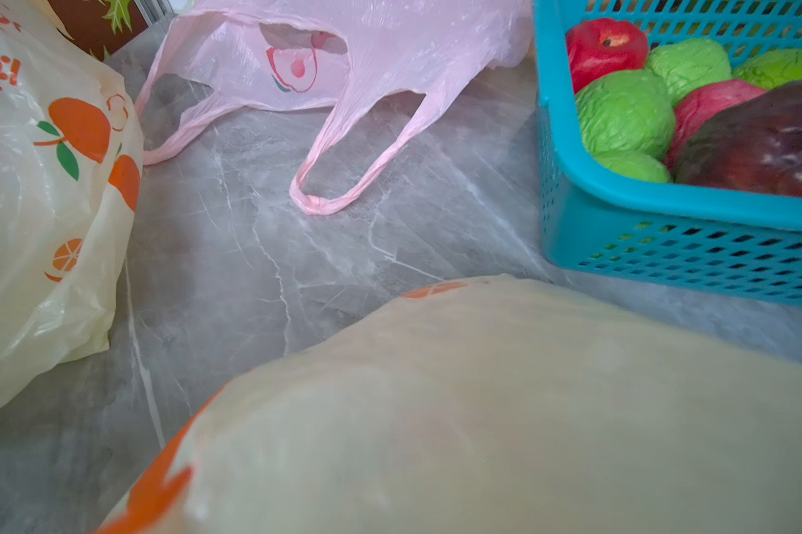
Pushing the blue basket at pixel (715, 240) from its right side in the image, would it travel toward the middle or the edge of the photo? the middle
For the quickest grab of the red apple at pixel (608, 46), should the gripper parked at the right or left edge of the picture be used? right
